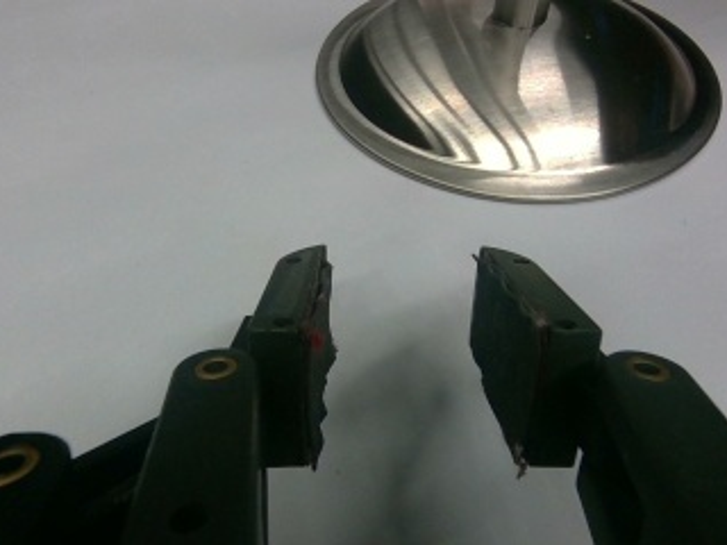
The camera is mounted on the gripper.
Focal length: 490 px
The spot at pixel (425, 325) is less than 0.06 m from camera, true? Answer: No
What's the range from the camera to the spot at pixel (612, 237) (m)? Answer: ~0.140 m
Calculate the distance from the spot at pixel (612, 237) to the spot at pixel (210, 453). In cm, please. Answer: ~12.6 cm
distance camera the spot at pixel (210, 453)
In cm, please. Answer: ~5.2 cm
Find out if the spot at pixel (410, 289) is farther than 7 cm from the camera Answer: Yes
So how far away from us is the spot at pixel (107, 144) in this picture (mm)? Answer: ~171 mm
